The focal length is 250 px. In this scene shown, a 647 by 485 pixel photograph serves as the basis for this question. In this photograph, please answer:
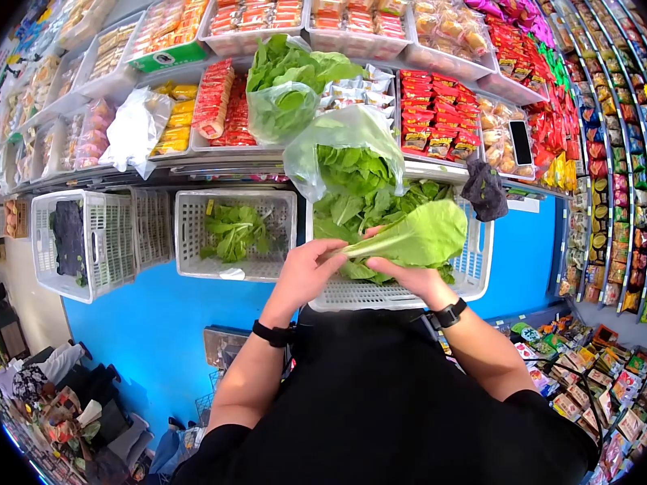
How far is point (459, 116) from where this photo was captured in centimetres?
61.9

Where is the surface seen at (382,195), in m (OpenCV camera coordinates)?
(0.198, -0.157, 0.810)

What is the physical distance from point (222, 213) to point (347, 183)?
29.91 inches

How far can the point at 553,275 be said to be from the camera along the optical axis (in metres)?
1.73

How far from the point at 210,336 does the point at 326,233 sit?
3.803 feet

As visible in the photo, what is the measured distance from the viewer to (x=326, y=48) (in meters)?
0.56

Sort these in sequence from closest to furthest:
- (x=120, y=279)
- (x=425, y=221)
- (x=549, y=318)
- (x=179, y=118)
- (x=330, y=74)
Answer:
(x=425, y=221)
(x=330, y=74)
(x=179, y=118)
(x=120, y=279)
(x=549, y=318)

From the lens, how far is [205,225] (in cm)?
115.7

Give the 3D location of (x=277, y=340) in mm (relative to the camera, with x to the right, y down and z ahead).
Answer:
(-79, 168, 395)

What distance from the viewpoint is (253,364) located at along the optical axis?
0.37m

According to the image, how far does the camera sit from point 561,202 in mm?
1561

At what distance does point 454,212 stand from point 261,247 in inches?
39.32

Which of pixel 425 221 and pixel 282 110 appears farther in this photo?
pixel 282 110

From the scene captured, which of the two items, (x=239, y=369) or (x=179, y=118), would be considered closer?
(x=239, y=369)

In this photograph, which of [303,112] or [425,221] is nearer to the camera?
[425,221]

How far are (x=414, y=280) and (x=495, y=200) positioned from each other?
1.611 ft

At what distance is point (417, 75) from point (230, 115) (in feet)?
1.93

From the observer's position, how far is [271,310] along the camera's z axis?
407mm

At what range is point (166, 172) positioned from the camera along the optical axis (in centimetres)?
92.4

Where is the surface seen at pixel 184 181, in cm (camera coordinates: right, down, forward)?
(-73.8, -31.6, 114.1)

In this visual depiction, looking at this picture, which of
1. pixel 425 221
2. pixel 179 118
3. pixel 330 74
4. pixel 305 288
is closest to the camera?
pixel 425 221

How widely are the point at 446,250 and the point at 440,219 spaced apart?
52 millimetres

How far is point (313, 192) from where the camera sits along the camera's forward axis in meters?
0.49
